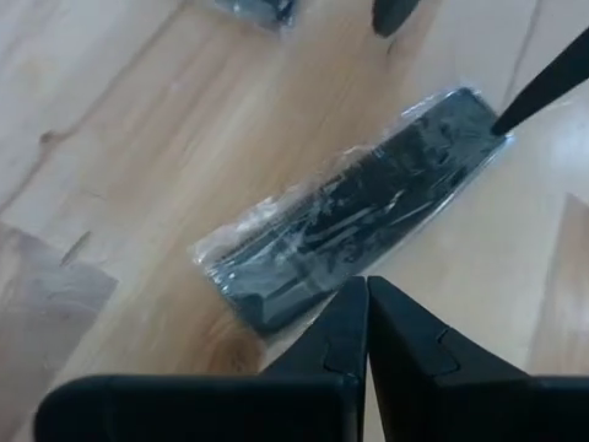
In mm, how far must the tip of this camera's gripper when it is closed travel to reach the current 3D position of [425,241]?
39

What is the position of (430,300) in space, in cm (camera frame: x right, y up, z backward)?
(4.6, -2.7, -13.0)

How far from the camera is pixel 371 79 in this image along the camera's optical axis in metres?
0.146

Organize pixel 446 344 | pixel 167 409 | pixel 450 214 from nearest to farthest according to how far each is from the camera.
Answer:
pixel 167 409
pixel 446 344
pixel 450 214

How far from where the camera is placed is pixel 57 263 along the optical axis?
0.344 feet

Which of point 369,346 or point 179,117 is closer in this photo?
point 369,346

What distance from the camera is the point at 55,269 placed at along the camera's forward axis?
105 millimetres

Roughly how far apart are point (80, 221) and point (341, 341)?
0.079 metres

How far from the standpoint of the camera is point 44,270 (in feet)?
0.341

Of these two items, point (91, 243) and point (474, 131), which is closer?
point (91, 243)

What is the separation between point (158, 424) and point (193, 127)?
3.94 inches

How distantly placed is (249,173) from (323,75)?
1.84 inches

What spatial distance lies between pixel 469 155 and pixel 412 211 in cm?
3.7

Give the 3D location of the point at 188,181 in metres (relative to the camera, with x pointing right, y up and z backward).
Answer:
(-0.030, 0.011, -0.119)

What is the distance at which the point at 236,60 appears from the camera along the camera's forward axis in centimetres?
13.2

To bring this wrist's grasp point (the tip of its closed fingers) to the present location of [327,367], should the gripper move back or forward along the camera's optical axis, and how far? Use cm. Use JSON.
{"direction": "back", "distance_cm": 4.9}

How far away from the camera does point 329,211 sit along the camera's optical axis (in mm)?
127

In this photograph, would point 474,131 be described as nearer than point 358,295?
No

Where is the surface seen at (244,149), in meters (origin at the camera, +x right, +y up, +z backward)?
(-0.015, 0.022, -0.126)

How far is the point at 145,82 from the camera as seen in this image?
0.123 m

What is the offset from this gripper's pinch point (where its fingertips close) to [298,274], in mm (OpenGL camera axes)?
(-20, 4, -12)

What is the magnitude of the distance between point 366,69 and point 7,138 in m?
0.112

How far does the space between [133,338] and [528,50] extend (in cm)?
19.8

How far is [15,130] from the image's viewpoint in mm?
110

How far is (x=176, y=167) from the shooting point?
0.390 feet

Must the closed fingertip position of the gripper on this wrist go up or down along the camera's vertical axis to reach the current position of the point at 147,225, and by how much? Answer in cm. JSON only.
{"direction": "up", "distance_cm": 1.9}

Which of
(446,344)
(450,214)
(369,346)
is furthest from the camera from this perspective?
(450,214)
